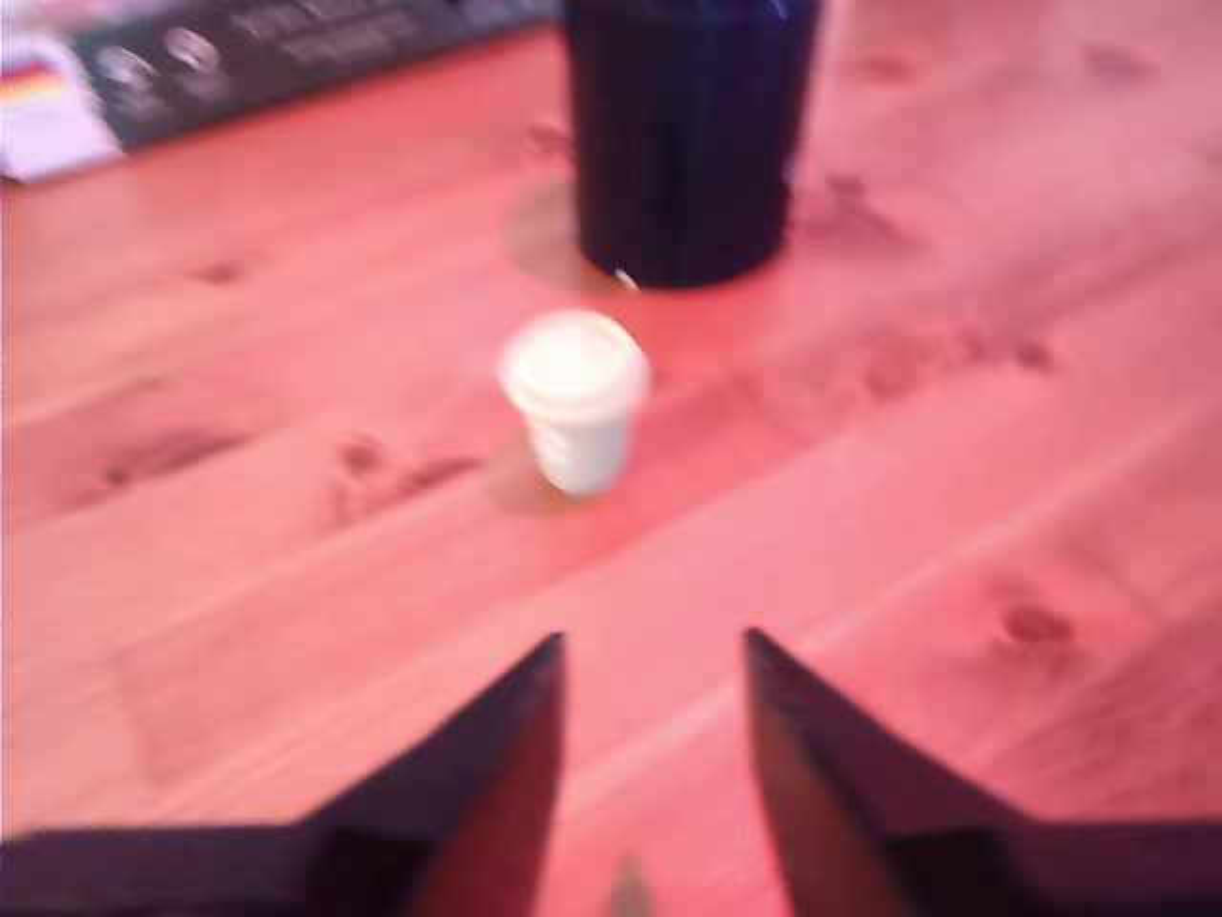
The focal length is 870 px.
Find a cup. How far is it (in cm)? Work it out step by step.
Location: (575, 371)
Edges: (527, 424), (649, 368)
Apparent size = √((649 − 527)² + (424 − 368)²) = 134 px
True size ≈ 3.4 cm
Depth = focal length × true size ÷ apparent size = 870 × 3.4 ÷ 134 = 22.1 cm
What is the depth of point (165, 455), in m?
0.260
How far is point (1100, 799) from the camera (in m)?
0.188
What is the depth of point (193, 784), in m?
0.195
